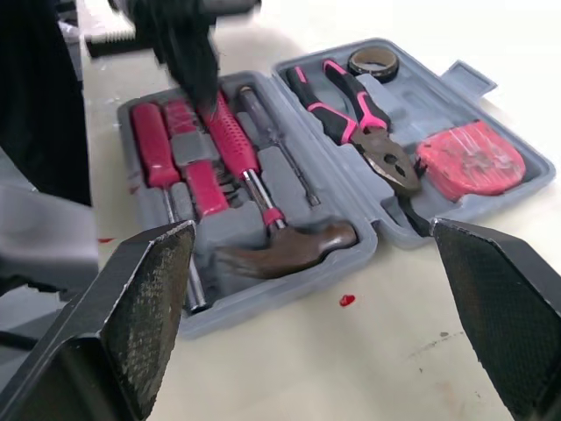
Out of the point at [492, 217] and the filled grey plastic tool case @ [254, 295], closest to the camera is the filled grey plastic tool case @ [254, 295].
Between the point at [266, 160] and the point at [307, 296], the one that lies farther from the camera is the point at [266, 160].
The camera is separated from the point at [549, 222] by 8 inches.
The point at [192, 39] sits 9 inches from the camera.
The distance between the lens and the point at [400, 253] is 8 inches.
